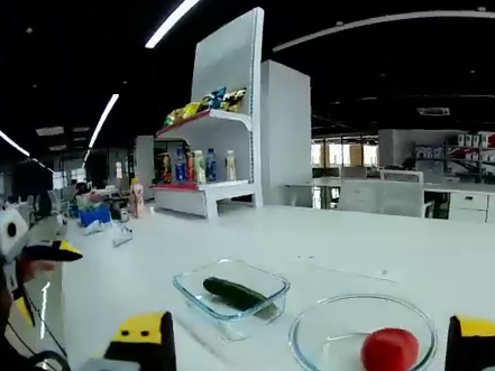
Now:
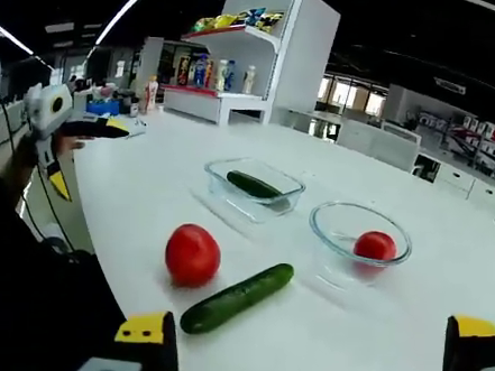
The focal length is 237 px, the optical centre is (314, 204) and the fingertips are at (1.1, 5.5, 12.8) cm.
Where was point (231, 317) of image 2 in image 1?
out of view
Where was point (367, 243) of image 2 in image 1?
[376, 349]
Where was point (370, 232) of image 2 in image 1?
[379, 331]
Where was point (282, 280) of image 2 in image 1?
out of view
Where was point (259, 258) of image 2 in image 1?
out of view
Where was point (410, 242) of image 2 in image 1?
[434, 330]
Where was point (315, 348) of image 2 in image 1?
out of view
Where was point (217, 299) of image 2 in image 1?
out of view
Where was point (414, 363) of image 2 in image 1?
out of view
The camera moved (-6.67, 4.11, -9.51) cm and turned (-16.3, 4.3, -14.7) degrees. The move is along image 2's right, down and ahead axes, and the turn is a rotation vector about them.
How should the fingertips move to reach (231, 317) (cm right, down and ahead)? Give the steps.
Match in image 1: out of view, so can't triangulate
Depth by eye ≈ 23.5 cm
Right of the camera ≈ -9.4 cm
Down from the camera ≈ 12.8 cm
Offset = (right, down, depth) − fingertips = (-9.4, 12.8, 23.5) − (1.1, 5.5, 12.8) = (-10.5, 7.3, 10.7) cm
If I closed now, would that point be between the fingertips? no
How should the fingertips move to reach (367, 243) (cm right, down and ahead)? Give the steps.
Match in image 1: (376, 349)
Lens distortion: noticeable, but triangulation still works here
With the camera's turn undone = (376, 349) rotated by (16.3, -4.3, 14.7) degrees = (326, 275)
Parallax in x = 326 − 367 = -41 px
Pixels from centre = 326 − 314 = 12 px
Depth = (focal length × move right − pixels from centre × move ahead) / parallax = (237 × (-6.67) − 12 × (-9.51)) / (-41) = (-1580.79 − (-114.12)) / (-41) = -1466.67 / (-41) = 35.8 cm
Right of the camera ≈ 8.3 cm
Down from the camera ≈ 6.1 cm
Offset = (right, down, depth) − fingertips = (8.3, 6.1, 35.8) − (1.1, 5.5, 12.8) = (7.2, 0.6, 23.0) cm
If I closed now, would that point be between the fingertips? no
